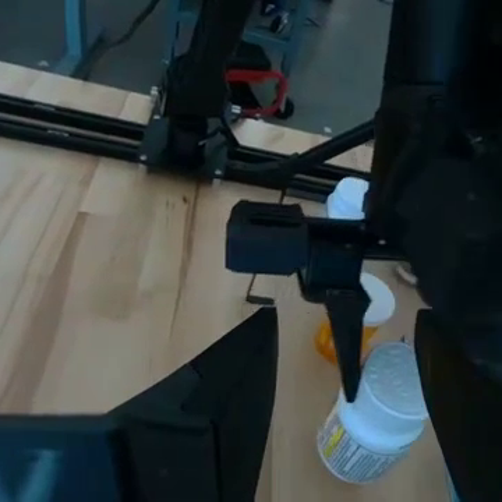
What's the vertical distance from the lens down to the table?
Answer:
45.6 centimeters
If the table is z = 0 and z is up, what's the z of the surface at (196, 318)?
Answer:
0.0 centimeters
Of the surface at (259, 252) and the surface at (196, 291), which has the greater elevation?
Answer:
The surface at (259, 252)
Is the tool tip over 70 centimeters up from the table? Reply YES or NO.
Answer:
NO
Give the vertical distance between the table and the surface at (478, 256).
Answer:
37.2 centimeters
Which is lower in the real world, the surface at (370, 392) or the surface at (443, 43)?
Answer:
The surface at (370, 392)
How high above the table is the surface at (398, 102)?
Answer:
37.8 centimeters
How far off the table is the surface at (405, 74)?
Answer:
38.7 centimeters
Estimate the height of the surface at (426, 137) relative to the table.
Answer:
37.6 centimeters
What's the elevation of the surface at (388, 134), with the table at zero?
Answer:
36.5 centimeters
